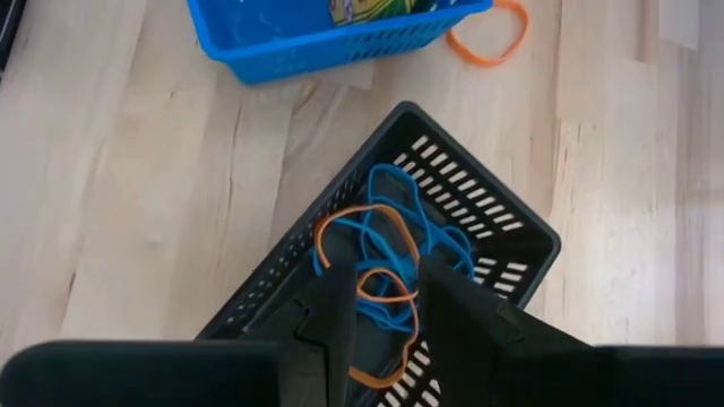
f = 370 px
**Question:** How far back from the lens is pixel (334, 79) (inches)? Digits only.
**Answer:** 9.1

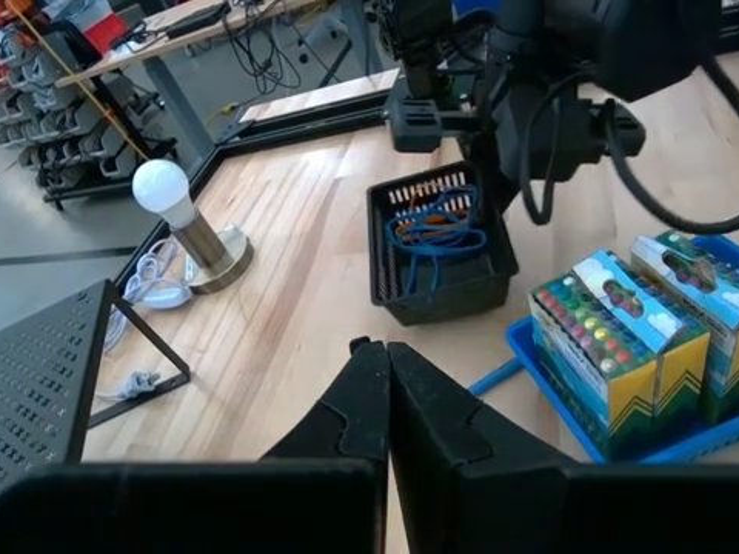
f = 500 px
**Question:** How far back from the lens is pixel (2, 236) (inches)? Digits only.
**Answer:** 129.8

